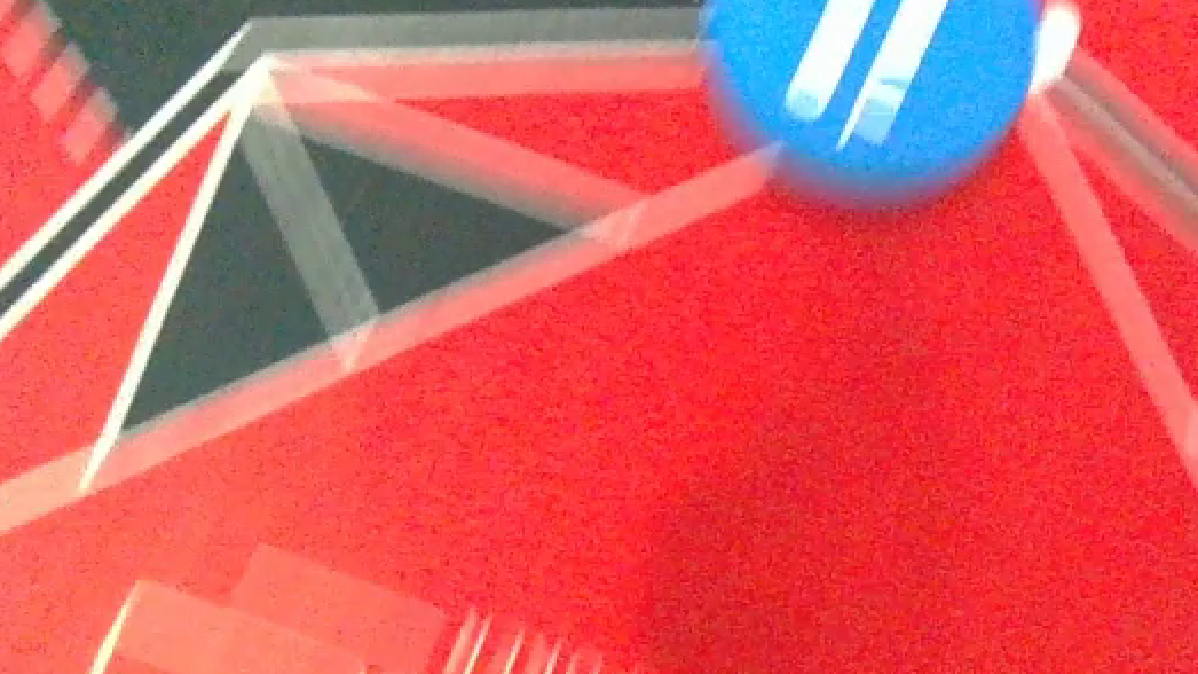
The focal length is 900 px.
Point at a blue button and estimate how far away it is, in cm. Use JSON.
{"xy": [871, 44], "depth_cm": 13.0}
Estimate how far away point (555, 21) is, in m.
0.130
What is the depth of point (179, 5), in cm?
12.9
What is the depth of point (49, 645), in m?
0.124
